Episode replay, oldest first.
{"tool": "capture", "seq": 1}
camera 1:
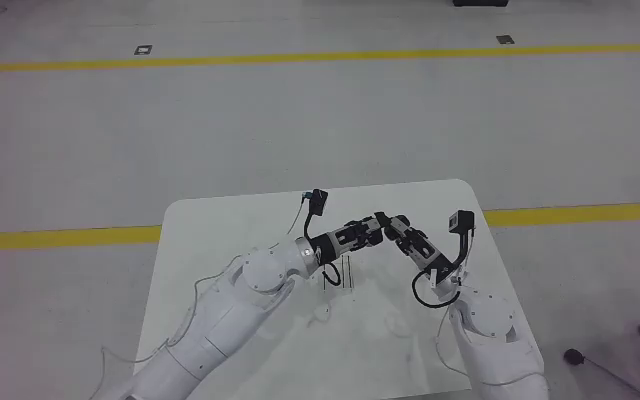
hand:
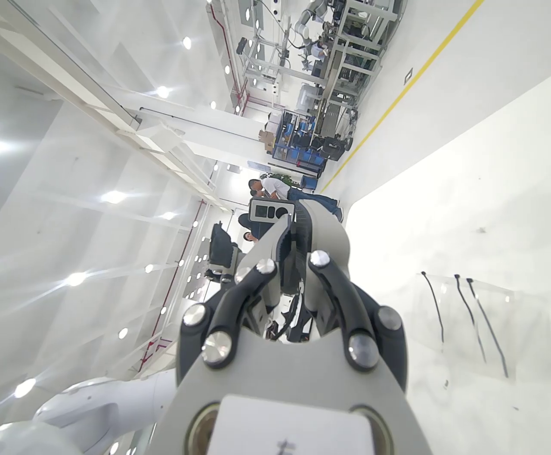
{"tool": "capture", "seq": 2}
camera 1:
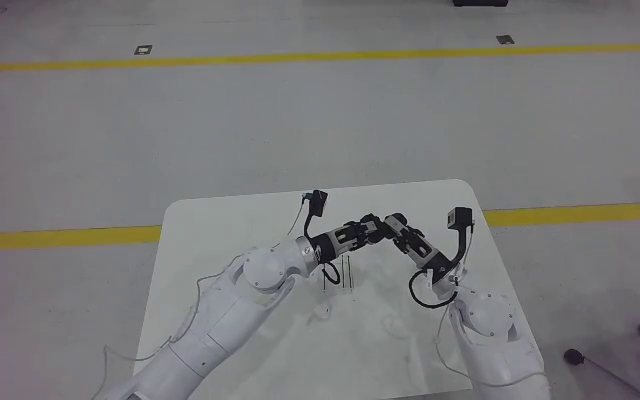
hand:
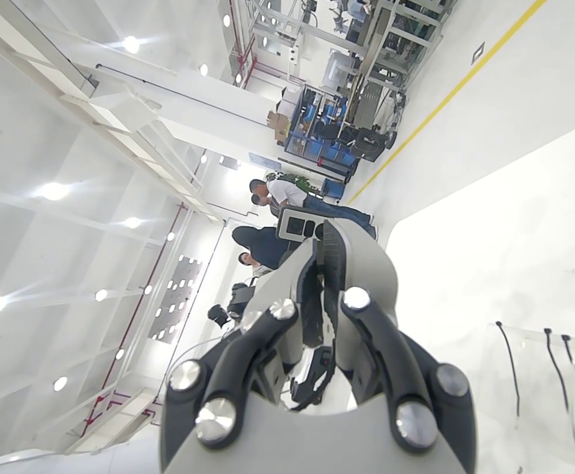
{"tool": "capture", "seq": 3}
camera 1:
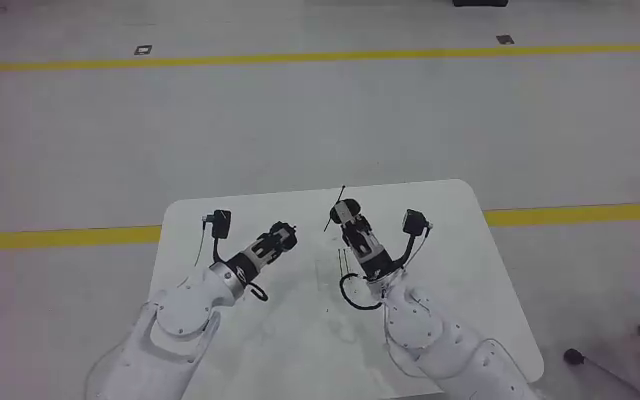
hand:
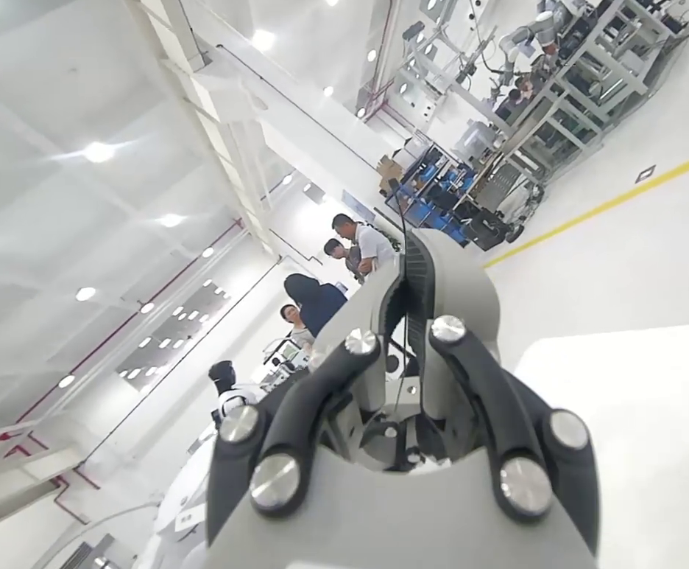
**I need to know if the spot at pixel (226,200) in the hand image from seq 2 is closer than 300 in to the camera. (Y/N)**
Y

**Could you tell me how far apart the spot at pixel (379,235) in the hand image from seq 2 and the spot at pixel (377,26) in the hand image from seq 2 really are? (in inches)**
105.7

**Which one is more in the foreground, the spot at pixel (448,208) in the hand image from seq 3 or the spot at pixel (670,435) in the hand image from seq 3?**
spot at pixel (670,435) in the hand image from seq 3

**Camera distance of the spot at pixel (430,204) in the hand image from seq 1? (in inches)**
14.3

